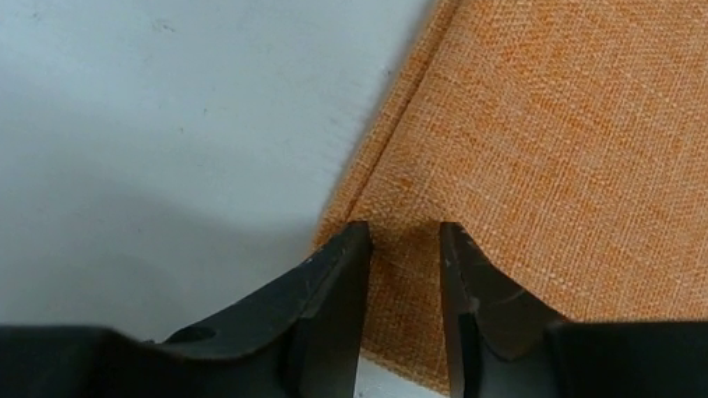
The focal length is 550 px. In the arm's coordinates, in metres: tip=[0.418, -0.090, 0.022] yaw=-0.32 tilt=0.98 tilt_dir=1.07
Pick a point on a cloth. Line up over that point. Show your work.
Cloth: pixel (631, 97)
Spot straight below the gripper: (409, 233)
Offset right in the picture ≈ 0.070 m
Offset up in the picture ≈ 0.041 m
Picture right, in the arm's axes = (cos(yaw), sin(yaw)) = (cos(-0.32), sin(-0.32)) = (0.949, -0.315)
Picture up, in the arm's axes = (-sin(yaw), cos(yaw)) = (0.315, 0.949)
Move = offset right * picture right + offset up * picture up = 0.070 * (0.949, -0.315) + 0.041 * (0.315, 0.949) = (0.079, 0.017) m
New position = tip + move = (0.418, -0.090) + (0.079, 0.017) = (0.497, -0.073) m
Length of the move = sqrt(0.079^2 + 0.017^2) = 0.081 m
Lined up before the move (within 0.02 m)? 0.081 >= 0.02, so no
